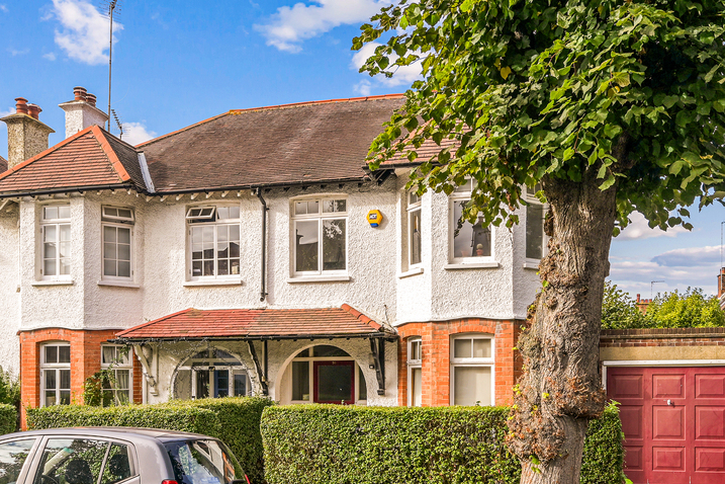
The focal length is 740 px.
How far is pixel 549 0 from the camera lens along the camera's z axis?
21.2 feet

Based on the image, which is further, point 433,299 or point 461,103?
point 433,299

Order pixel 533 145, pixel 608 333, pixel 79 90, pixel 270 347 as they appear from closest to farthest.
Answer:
pixel 533 145, pixel 608 333, pixel 270 347, pixel 79 90

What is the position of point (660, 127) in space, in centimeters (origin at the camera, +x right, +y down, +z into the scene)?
(249, -96, 610)

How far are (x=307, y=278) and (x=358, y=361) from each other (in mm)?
2019

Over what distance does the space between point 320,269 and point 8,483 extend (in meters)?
9.49

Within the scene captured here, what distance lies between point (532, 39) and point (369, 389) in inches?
358

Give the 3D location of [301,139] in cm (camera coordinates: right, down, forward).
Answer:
(-136, -230, 1685)

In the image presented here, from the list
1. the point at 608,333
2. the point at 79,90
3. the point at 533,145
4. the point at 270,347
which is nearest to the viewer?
the point at 533,145

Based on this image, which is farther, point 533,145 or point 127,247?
point 127,247

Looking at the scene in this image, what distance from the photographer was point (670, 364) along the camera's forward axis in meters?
11.3

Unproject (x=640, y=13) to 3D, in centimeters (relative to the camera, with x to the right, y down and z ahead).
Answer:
(211, -173, 557)

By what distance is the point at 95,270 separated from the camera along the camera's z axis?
15687 millimetres

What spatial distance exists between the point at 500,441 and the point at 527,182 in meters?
3.09

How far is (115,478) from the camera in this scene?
5.88 m

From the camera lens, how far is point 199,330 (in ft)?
48.0

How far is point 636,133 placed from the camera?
20.3ft

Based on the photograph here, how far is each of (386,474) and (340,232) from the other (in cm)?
735

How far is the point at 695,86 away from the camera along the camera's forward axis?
591 cm

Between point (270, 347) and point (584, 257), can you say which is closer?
point (584, 257)

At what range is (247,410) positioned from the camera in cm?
1174

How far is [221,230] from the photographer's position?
1608cm

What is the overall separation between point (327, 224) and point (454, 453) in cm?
772
